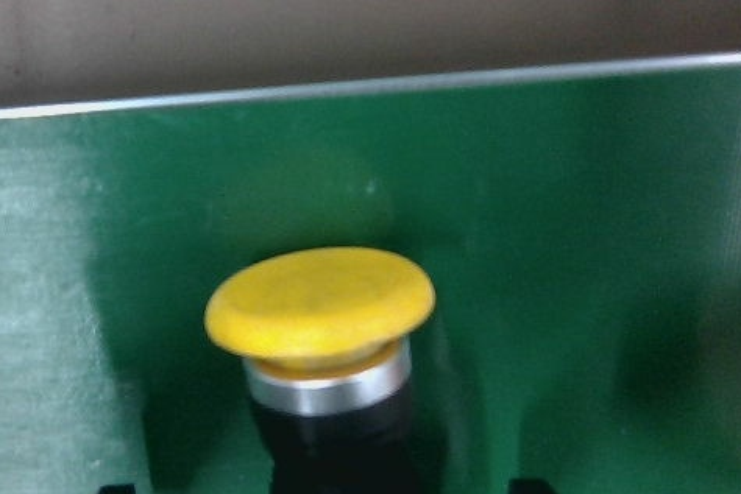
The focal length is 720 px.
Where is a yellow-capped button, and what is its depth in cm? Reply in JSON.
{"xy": [301, 309], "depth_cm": 13.1}
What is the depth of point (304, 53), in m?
0.198
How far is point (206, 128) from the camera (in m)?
0.135
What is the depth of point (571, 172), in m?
0.137
